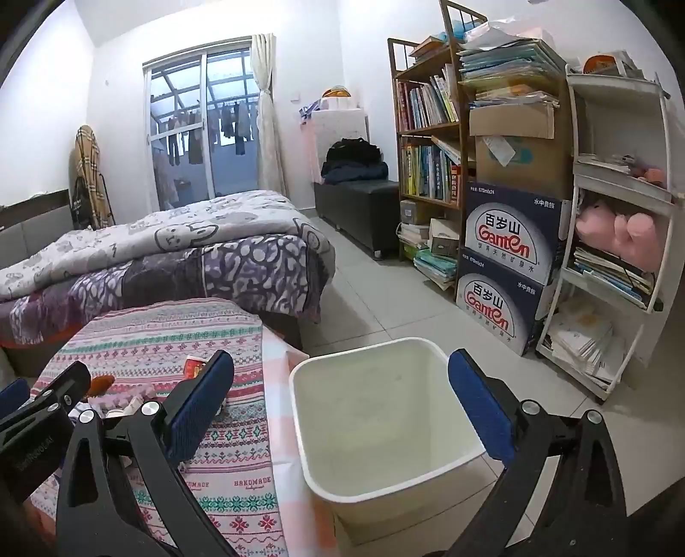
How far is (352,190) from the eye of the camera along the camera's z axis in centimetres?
144.4

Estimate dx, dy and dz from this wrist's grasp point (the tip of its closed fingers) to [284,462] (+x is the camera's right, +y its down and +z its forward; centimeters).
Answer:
(-6.2, 15.2, 9.2)

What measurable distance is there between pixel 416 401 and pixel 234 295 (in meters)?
0.478

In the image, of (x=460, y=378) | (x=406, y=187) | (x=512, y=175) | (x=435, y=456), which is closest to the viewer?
(x=460, y=378)

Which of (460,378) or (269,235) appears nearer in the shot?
(460,378)

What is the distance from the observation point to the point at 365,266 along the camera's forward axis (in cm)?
136.4

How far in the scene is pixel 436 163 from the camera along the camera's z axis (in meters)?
0.992

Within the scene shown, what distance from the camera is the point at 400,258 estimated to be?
1.400m

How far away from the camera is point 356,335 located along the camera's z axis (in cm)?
85.2

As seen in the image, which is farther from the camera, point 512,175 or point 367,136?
point 367,136

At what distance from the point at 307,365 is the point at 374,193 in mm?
1055

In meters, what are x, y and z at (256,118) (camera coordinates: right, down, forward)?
(-0.881, -1.645, 2.224)

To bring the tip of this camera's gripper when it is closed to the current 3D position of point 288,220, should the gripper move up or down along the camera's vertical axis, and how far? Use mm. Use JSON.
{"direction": "up", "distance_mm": 204}

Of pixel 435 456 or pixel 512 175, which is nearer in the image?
pixel 435 456

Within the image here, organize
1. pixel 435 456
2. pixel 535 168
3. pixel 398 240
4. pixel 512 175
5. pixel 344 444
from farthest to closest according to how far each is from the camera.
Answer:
1. pixel 398 240
2. pixel 512 175
3. pixel 535 168
4. pixel 344 444
5. pixel 435 456

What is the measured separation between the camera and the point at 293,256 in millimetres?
655

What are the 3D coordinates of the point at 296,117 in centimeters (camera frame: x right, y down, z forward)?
(-45.8, -159.2, 221.3)

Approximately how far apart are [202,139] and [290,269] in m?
2.421

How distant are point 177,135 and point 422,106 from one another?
7.992ft

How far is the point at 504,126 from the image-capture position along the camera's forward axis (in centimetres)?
53.5

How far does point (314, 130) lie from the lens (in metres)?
1.895

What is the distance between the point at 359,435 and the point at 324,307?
2.050ft

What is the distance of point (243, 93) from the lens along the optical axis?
2069 mm

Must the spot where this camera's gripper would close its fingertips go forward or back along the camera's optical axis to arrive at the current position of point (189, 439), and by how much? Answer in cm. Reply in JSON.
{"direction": "back", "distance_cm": 6.7}

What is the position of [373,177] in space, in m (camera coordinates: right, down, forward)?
(0.226, -0.757, 1.837)

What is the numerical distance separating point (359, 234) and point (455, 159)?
2.624ft

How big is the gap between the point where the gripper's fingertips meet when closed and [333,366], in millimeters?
266
